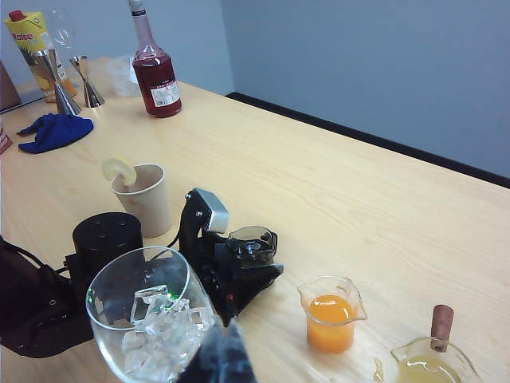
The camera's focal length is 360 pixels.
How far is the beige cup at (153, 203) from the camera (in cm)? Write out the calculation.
True size ≈ 8.8 cm
Opposite edges: (137, 178), (169, 227)
Apparent size = √((169 - 137)² + (227 - 178)²) = 59 px
Depth = focal length × true size / apparent size = 360 × 8.8 / 59 = 53.7 cm
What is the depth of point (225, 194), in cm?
62.3
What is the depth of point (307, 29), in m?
2.064
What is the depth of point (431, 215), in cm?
53.3
